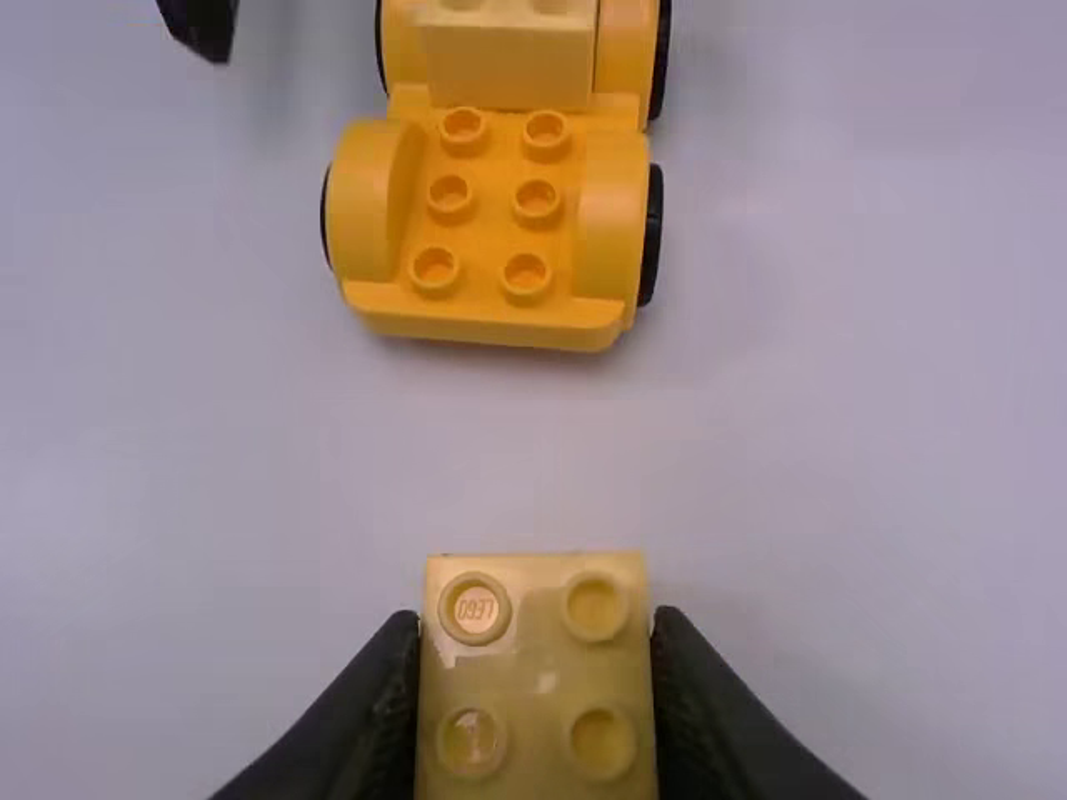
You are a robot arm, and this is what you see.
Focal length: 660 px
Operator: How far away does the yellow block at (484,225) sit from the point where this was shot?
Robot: approx. 12.0 cm
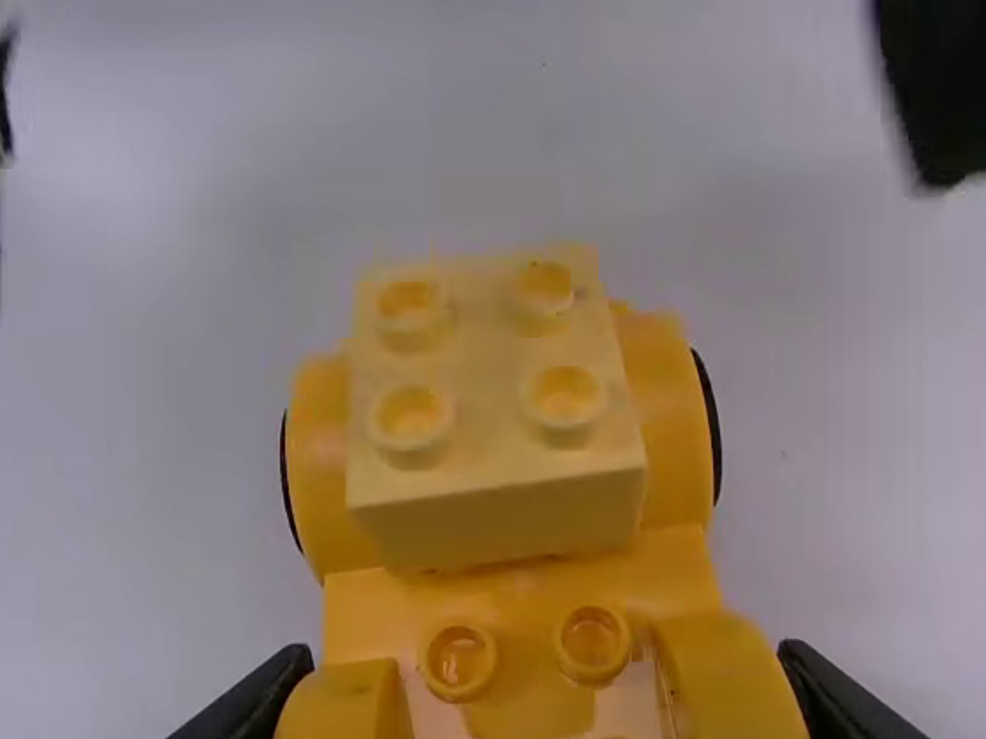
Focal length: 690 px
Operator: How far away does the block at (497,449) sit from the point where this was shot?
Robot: approx. 7.8 cm
